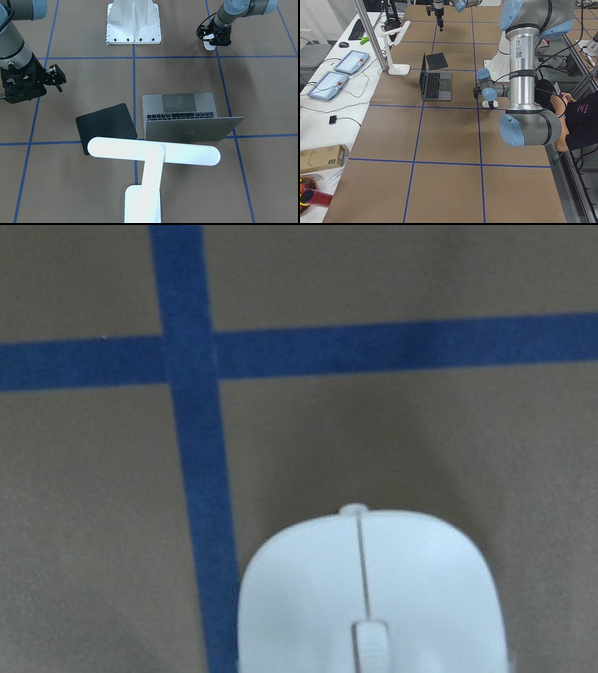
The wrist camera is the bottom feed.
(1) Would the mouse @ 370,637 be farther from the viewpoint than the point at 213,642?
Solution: no
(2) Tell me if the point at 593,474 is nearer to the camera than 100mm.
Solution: no
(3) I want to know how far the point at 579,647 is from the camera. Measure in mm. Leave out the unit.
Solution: 145
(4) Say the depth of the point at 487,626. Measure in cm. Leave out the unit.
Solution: 12.2
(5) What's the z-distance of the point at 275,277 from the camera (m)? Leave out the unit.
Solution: 0.114
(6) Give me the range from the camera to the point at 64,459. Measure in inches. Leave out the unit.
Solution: 5.0
